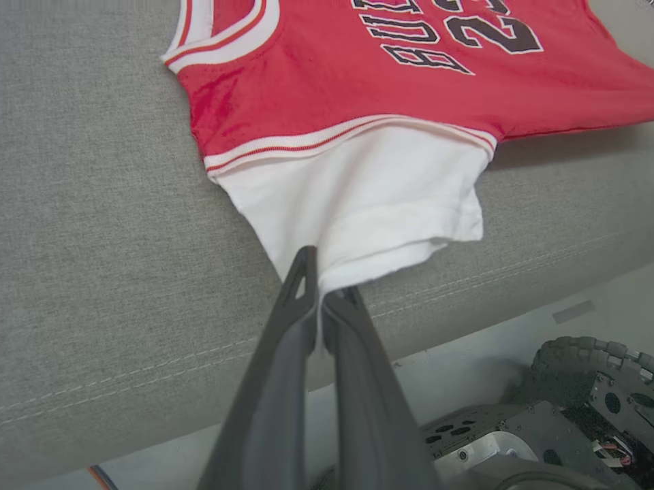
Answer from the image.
Input: What's the depth to the spot at pixel (93,386), in cm? No need to be exact. Digits only.
Output: 15
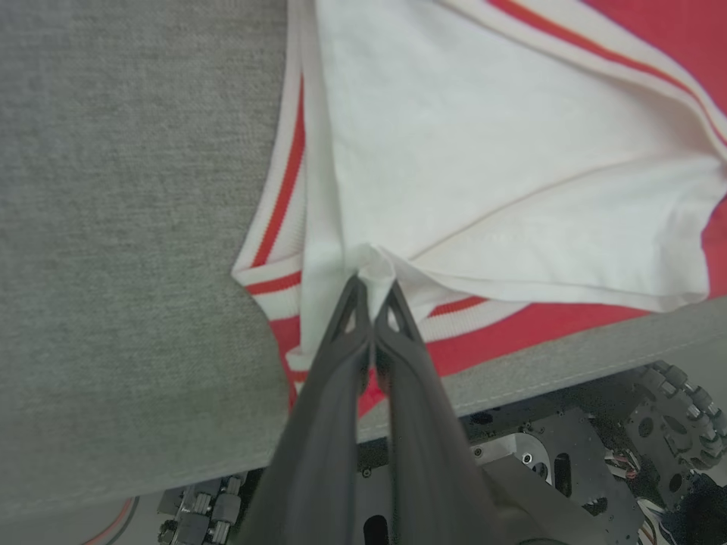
Input: What's the depth to the spot at pixel (546,153), in cm? No need to be exact. Digits only.
Output: 13
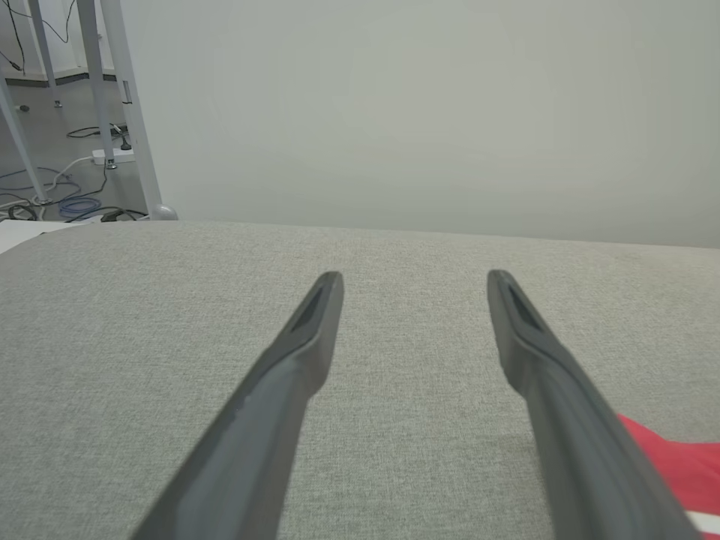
Input: What's the depth to the spot at pixel (645,315), in cm? No need to be exact. Digits only.
Output: 32
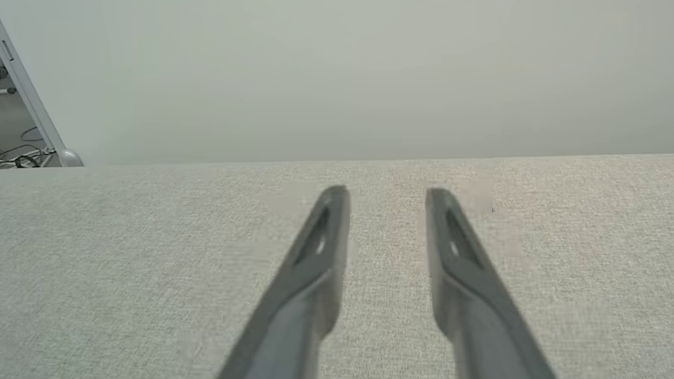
Input: What's the depth to the spot at pixel (560,276), in cm? No need to be exact. Digits only.
Output: 29
